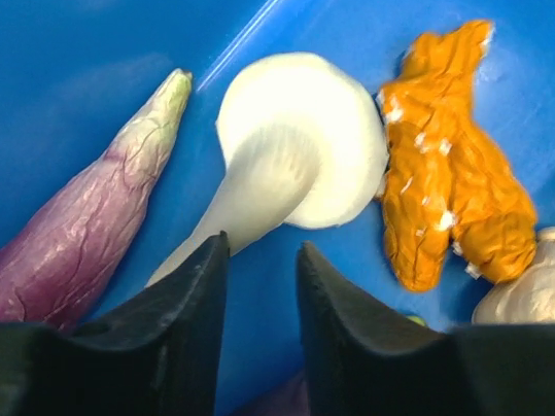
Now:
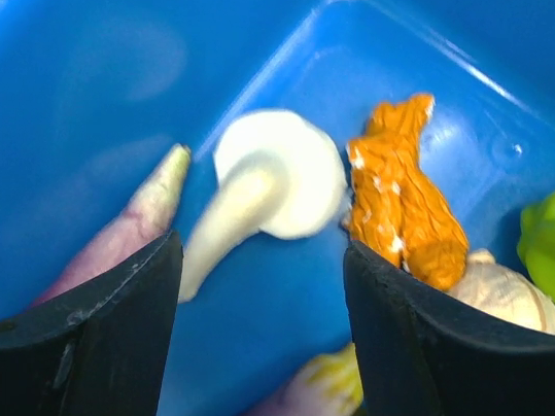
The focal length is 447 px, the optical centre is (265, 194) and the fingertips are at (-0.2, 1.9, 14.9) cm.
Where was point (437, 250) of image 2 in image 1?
[499, 227]
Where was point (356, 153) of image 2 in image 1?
[393, 104]
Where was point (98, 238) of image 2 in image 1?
[71, 186]
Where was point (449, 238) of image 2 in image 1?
[514, 210]
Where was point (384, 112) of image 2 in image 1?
[428, 45]
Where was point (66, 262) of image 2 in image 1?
[30, 214]
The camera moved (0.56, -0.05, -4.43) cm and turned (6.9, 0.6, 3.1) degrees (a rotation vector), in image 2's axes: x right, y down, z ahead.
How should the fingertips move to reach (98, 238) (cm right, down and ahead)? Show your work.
Match in image 1: (71, 186)
Lens distortion: small
Corrected for the turn = (71, 186) rotated by (-6.9, -0.6, -3.1) degrees = (65, 251)
Shift in x = 65 - 98 = -33 px
Pixels from centre = 65 - 265 = -200 px
Depth = (focal length × move right - pixels from centre × move ahead) / shift = (447 × 0.56 - (-200) × (-4.43)) / (-33) = (250.32 - 886) / (-33) = -635.68 / (-33) = 19.3 cm
Right of the camera = (x - centre x) × depth / focal length = (98 - 265) × 19.3 / 447 = -7.2 cm
Down from the camera = (y - centre y) × depth / focal length = (238 - 194) × 19.3 / 447 = 1.9 cm
Offset = (right, down, depth) - fingertips = (-7.2, 1.9, 19.3) - (-0.2, 1.9, 14.9) = (-7.0, 0.0, 4.4) cm
Between the fingers? no
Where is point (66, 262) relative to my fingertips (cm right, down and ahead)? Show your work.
Match in image 1: (30, 214)
Lens distortion: small
Corrected for the turn = (30, 214) rotated by (-6.9, -0.6, -3.1) degrees = (23, 282)
Shift in x = 23 - 66 = -43 px
Pixels from centre = 23 - 265 = -242 px
Depth = (focal length × move right - pixels from centre × move ahead) / shift = (447 × 0.56 - (-242) × (-4.43)) / (-43) = (250.32 - 1072.06) / (-43) = -821.74 / (-43) = 19.1 cm
Right of the camera = (x - centre x) × depth / focal length = (66 - 265) × 19.1 / 447 = -8.5 cm
Down from the camera = (y - centre y) × depth / focal length = (262 - 194) × 19.1 / 447 = 2.9 cm
Offset = (right, down, depth) - fingertips = (-8.5, 2.9, 19.1) - (-0.2, 1.9, 14.9) = (-8.3, 1.0, 4.2) cm
Between the fingers? no
